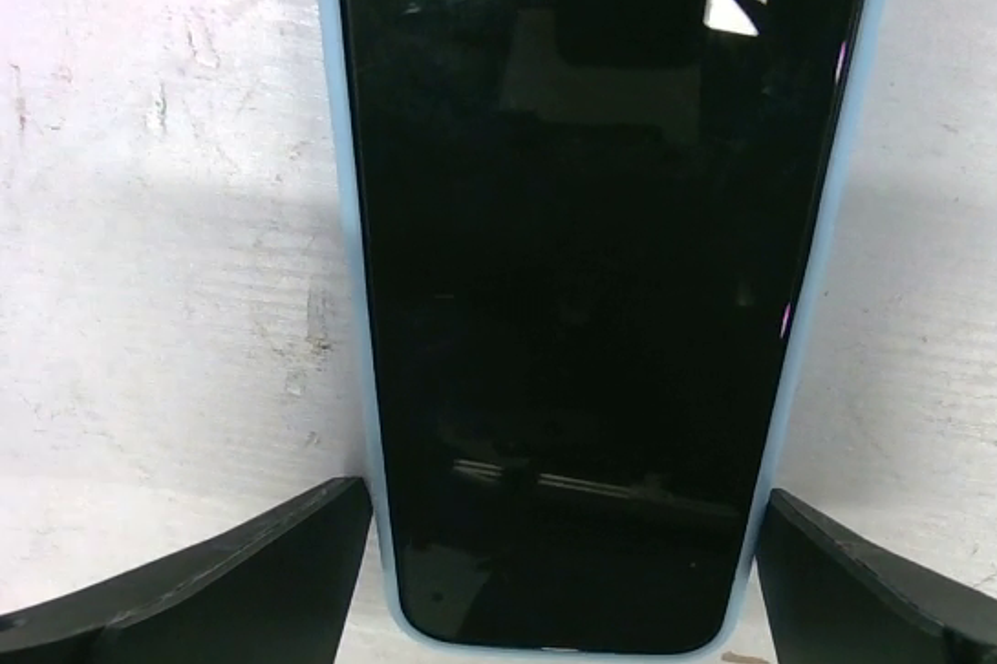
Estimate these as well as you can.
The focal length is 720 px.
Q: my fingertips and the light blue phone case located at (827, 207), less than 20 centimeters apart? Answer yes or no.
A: yes
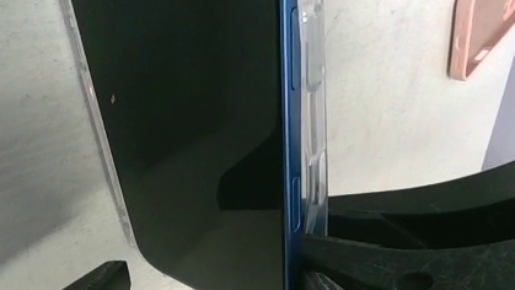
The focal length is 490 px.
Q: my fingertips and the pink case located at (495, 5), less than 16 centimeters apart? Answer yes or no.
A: no
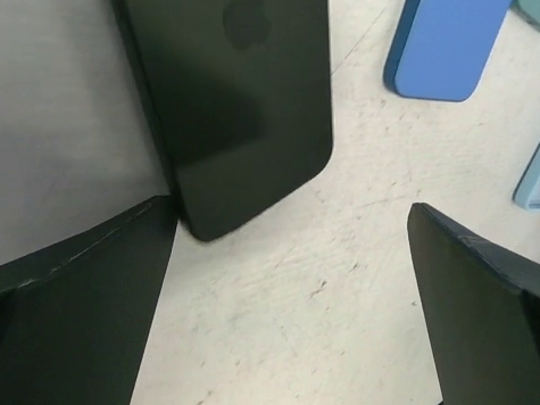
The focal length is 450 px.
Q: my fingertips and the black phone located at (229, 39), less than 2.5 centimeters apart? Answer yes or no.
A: no
